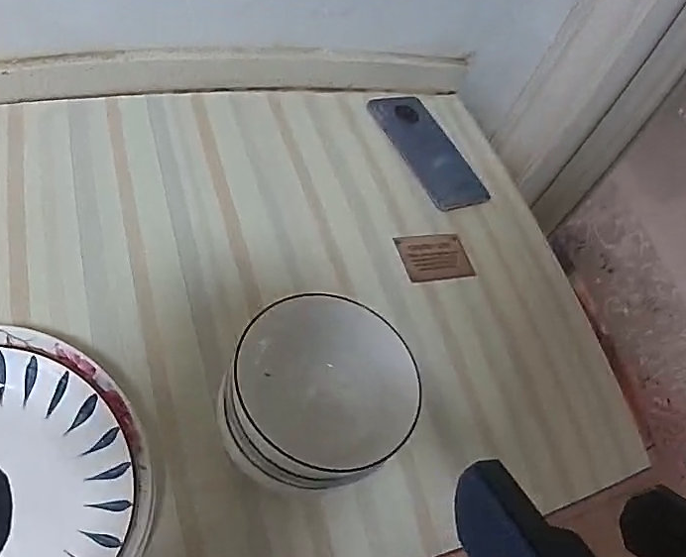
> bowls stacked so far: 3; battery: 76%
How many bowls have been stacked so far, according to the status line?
3 bowls
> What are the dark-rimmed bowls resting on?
The bowls are resting on the striped tabletop.
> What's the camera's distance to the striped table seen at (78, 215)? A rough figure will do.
462 mm
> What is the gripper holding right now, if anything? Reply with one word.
Nothing
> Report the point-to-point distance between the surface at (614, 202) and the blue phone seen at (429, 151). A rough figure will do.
233 mm
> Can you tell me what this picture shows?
A striped tabletop holds stacked white bowls, patterned plates, a phone and a small brown label, with dark gripper fingers at the lower right.
